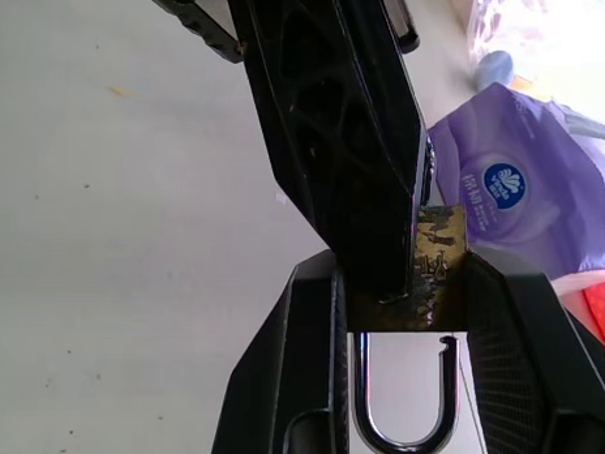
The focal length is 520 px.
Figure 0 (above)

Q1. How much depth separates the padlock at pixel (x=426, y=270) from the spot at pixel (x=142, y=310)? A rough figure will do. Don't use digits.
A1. three inches

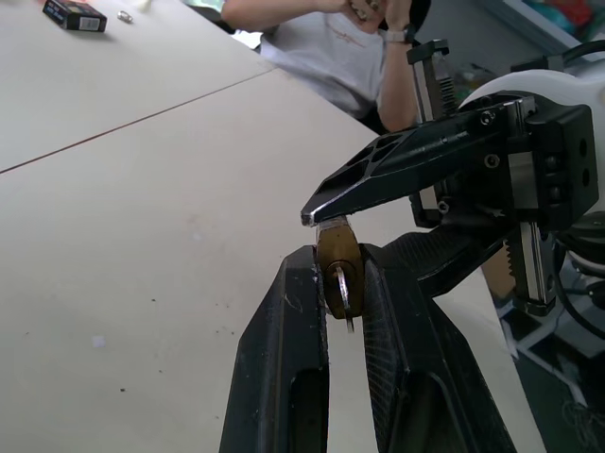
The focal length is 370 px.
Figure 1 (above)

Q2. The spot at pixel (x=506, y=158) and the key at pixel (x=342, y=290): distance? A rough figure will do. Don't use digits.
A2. three inches

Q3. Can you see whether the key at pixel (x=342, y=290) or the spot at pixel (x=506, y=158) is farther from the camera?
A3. the spot at pixel (x=506, y=158)

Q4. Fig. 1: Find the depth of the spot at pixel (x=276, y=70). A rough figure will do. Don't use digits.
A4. twenty-five inches

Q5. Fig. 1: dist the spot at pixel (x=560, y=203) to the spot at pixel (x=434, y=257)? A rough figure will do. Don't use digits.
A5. two inches

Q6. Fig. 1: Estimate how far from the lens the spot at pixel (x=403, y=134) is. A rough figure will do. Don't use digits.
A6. four inches

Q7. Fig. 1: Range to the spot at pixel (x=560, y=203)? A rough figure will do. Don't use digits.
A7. five inches

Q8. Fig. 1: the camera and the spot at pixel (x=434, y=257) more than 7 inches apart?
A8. no

